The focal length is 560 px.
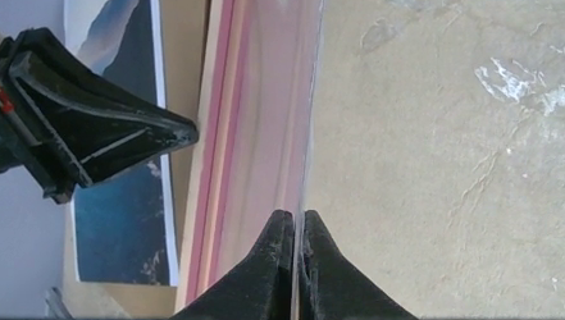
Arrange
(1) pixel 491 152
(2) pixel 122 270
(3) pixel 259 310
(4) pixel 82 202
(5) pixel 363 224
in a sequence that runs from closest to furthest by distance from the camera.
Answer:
(3) pixel 259 310 → (1) pixel 491 152 → (5) pixel 363 224 → (2) pixel 122 270 → (4) pixel 82 202

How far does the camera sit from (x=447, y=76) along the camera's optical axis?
0.245 m

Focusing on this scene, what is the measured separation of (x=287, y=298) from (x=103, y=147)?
0.304 meters

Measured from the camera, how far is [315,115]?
31.9cm

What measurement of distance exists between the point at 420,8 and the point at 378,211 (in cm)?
10.1

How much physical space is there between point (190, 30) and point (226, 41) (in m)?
0.063

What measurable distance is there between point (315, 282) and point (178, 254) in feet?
1.234

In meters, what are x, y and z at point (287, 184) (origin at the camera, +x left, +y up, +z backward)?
(-0.003, -0.015, -0.345)

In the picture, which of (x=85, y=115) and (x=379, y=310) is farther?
(x=85, y=115)

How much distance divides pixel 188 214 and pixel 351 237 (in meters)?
0.156

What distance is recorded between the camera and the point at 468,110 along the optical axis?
9.33 inches

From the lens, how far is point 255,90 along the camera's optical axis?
0.373 meters

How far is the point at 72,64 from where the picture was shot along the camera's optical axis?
36.4 cm

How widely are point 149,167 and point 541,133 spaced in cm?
36.6

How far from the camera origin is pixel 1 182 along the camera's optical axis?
29.23 inches

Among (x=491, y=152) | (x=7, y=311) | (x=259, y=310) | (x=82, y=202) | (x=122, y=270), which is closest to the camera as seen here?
(x=259, y=310)

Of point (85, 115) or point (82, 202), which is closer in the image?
point (85, 115)

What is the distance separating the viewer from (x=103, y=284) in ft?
2.018

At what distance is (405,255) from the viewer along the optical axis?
0.266 metres

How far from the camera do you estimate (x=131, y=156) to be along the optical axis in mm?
382

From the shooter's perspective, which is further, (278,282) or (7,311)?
(7,311)

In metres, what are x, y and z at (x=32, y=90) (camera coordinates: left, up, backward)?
(0.148, 0.041, -0.335)

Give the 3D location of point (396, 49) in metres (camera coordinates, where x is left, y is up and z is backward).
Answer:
(-0.056, 0.054, -0.270)
